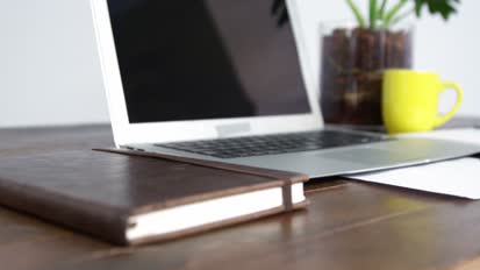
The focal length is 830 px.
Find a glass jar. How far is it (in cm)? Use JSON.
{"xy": [359, 69], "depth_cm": 115.4}
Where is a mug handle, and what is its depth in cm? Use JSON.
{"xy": [456, 105], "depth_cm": 115.4}
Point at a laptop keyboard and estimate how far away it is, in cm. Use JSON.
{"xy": [272, 144], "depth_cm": 90.6}
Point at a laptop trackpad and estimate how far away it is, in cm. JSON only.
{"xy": [374, 156], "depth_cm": 86.3}
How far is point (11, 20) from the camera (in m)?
1.152
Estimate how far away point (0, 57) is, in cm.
115.1
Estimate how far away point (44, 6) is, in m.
1.183
